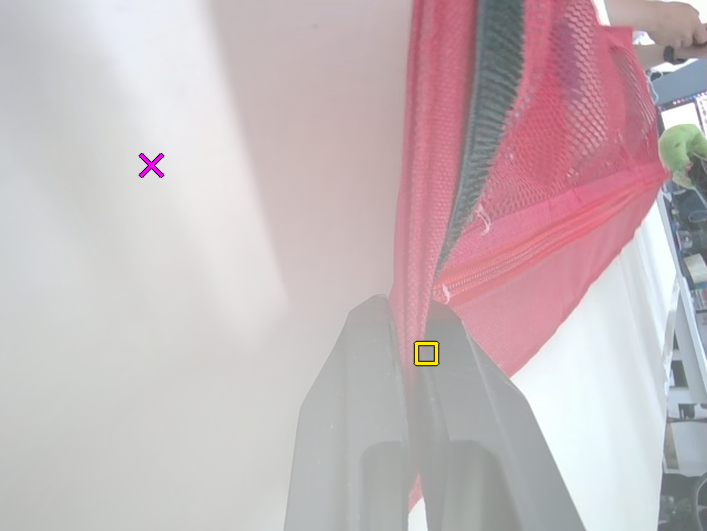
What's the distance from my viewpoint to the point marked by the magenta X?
It's 71 millimetres away.
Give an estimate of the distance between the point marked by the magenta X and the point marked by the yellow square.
approx 54 millimetres
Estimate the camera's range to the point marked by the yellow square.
Roughly 68 millimetres from the viewpoint.
